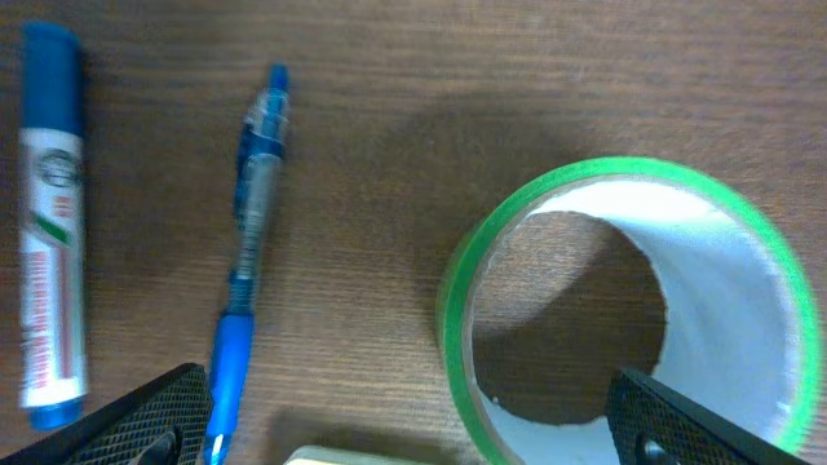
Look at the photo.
Q1. To narrow the gap between the blue marker at 52,299 and the blue pen at 244,246 by nudging only the blue pen at 244,246, which side of the blue pen at 244,246 do you touch, right or left, in the camera's view?
A1. Right.

Q2. If the arm carries something sideways from the blue marker at 52,299 to the green tape roll at 633,309, which direction does it move across the picture, right or left?
A2. Right.

Q3. If someone said the blue pen at 244,246 is to the right of the green tape roll at 633,309 in this photo, would they be wrong?
A3. Yes.

